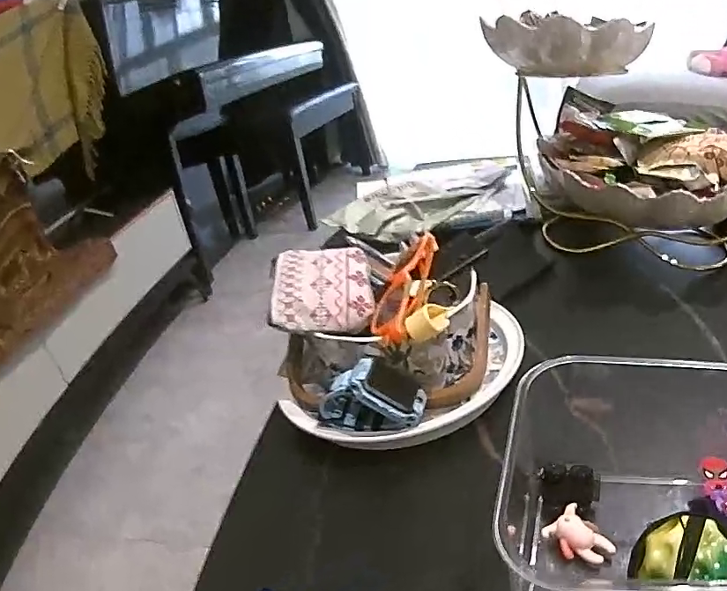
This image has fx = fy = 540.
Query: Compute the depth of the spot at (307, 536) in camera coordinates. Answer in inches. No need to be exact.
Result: 13
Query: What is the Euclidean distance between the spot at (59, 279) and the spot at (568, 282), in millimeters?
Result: 1151
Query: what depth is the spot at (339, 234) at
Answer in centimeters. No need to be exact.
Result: 57
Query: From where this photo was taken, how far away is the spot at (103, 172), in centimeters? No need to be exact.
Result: 159
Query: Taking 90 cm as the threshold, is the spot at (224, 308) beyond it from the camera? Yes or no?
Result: Yes
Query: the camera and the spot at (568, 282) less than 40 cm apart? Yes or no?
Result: No
